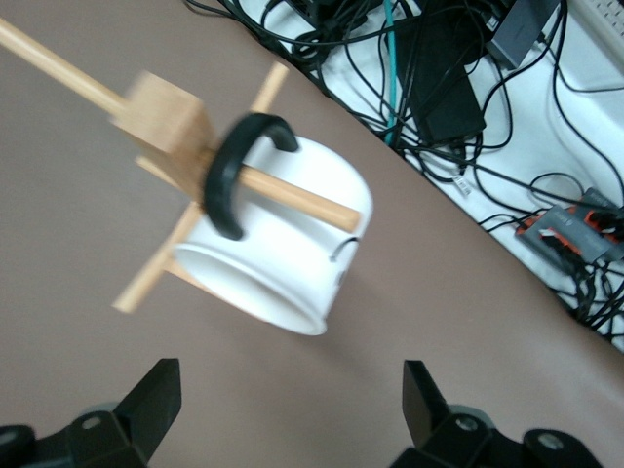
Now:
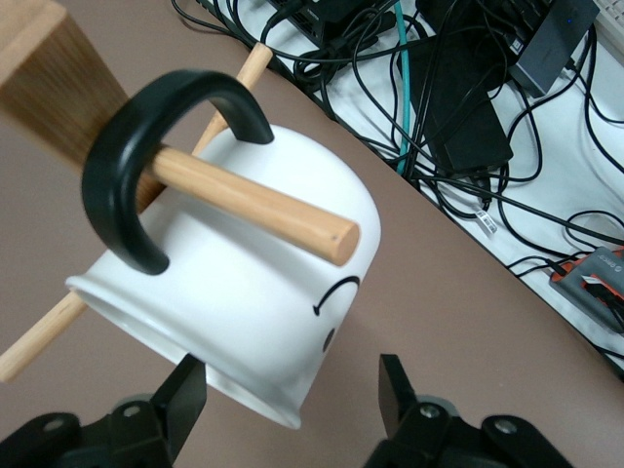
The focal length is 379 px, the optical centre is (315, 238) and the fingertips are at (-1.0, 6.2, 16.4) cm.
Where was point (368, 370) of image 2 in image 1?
[364, 313]
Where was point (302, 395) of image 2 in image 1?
[326, 310]
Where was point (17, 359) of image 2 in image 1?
[137, 299]
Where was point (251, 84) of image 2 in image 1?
[275, 98]
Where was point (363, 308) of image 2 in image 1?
[361, 262]
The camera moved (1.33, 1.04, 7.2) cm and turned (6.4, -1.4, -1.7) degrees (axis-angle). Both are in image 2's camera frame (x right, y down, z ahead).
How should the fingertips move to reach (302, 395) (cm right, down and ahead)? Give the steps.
Match in image 1: (326, 310)
Lens distortion: small
With the camera's turn undone = (326, 310) rotated by (-6.4, 1.4, 1.7) degrees = (333, 356)
Shift in y = 356 - 395 = -39 px
Pixels from centre = 356 - 238 = 118 px
Depth = (focal length × move down - pixels from centre × move ahead) / shift = (379 × 1.04 - 118 × 7.2) / (-39) = (394.16 - 849.6) / (-39) = -455.44 / (-39) = 11.7 cm
Right of the camera = (x - centre x) × depth / focal length = (302 - 315) × 11.7 / 379 = -0.4 cm
Down from the camera = (y - centre y) × depth / focal length = (395 - 238) × 11.7 / 379 = 4.8 cm
Offset = (right, down, depth) - fingertips = (-0.4, 4.8, 11.7) - (-1.0, 6.2, 16.4) = (0.6, -1.4, -4.7) cm
Would closing now pinch that exact spot? maybe
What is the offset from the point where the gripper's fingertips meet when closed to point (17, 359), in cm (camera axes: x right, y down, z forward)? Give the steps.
Match in image 1: (137, 299)
Lens distortion: small
With the camera's turn undone = (137, 299) rotated by (-6.4, 1.4, 1.7) degrees = (142, 337)
Shift in x = 142 - 17 = 125 px
Pixels from centre = 142 - 315 = -173 px
Depth = (focal length × move right - pixels from centre × move ahead) / shift = (379 × 1.33 - (-173) × 7.2) / 125 = (504.07 - (-1245.6)) / 125 = 1749.67 / 125 = 14.0 cm
Right of the camera = (x - centre x) × depth / focal length = (17 - 315) × 14.0 / 379 = -11.0 cm
Down from the camera = (y - centre y) × depth / focal length = (359 - 238) × 14.0 / 379 = 4.5 cm
Offset = (right, down, depth) - fingertips = (-11.0, 4.5, 14.0) - (-1.0, 6.2, 16.4) = (-10.0, -1.7, -2.4) cm
Would closing now pinch that exact spot? no
